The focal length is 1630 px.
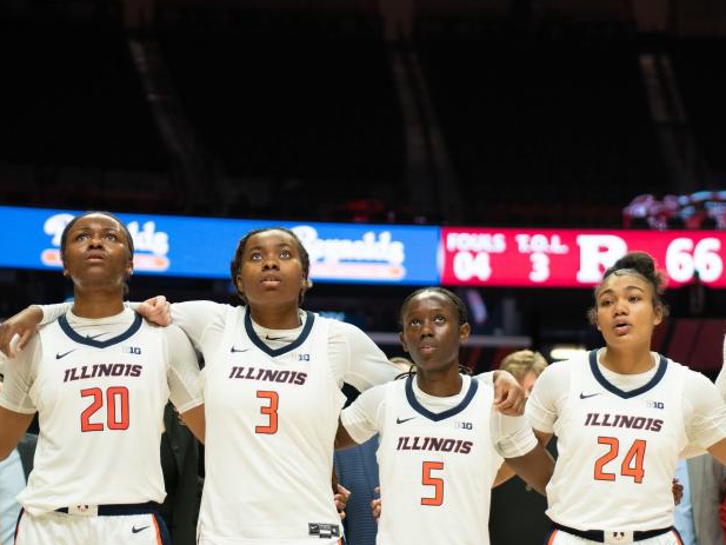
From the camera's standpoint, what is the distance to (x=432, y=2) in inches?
1068

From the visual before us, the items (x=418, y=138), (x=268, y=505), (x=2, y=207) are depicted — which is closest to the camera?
(x=268, y=505)

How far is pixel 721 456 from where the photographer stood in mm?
4839

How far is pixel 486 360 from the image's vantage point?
23366 mm

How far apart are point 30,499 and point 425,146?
71.9ft

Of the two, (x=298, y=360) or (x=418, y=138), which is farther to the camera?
(x=418, y=138)

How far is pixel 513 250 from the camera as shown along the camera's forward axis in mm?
21439

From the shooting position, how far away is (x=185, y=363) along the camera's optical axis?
503 cm

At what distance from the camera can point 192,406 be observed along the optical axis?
5.01 metres

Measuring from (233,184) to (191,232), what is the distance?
4626 mm

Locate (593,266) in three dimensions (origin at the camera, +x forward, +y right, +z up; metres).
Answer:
(21.39, 3.03, 0.08)

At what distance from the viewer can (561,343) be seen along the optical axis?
80.9 feet

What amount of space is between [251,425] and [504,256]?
1685 centimetres

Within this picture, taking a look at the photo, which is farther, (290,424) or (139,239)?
(139,239)

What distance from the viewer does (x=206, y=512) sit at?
188 inches

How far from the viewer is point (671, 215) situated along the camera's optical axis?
21823mm

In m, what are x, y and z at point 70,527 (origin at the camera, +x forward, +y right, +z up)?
(4.71, -0.83, -0.72)

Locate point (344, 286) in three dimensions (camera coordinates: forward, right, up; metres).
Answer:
(25.49, -0.28, -0.22)

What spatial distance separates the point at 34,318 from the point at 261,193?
21030 mm

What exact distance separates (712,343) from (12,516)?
17.1 m

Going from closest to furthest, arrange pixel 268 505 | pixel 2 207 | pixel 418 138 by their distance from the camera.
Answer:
pixel 268 505 < pixel 2 207 < pixel 418 138

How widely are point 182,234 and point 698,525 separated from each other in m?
15.7

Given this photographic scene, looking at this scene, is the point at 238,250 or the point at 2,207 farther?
the point at 2,207
